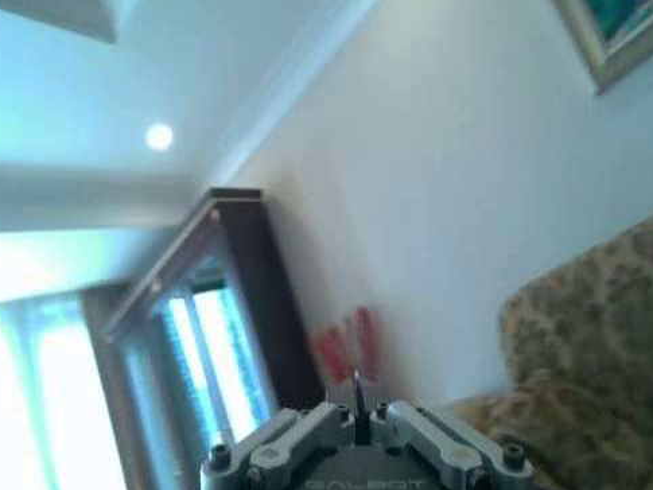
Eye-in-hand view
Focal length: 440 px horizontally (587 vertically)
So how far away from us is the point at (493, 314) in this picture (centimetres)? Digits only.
203.3
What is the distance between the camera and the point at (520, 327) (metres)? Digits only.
1.689
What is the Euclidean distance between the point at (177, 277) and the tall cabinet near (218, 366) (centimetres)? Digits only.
54.1
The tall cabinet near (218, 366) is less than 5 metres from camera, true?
Yes.
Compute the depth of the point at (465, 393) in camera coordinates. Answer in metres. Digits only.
2.122
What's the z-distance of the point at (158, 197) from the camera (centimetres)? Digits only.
321.4
